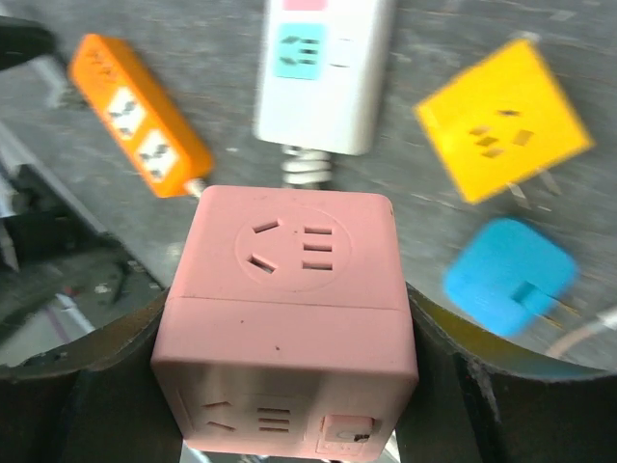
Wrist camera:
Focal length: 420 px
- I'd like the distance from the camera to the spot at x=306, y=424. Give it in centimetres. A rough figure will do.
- Its depth is about 10 centimetres.
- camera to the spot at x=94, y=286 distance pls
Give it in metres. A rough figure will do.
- 0.44 metres from the camera.
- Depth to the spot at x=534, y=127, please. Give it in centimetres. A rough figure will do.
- 20 centimetres, roughly.
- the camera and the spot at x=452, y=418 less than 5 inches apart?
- yes
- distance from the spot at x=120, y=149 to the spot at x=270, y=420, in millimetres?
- Straight line: 372 millimetres.
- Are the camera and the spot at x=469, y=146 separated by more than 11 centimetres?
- yes
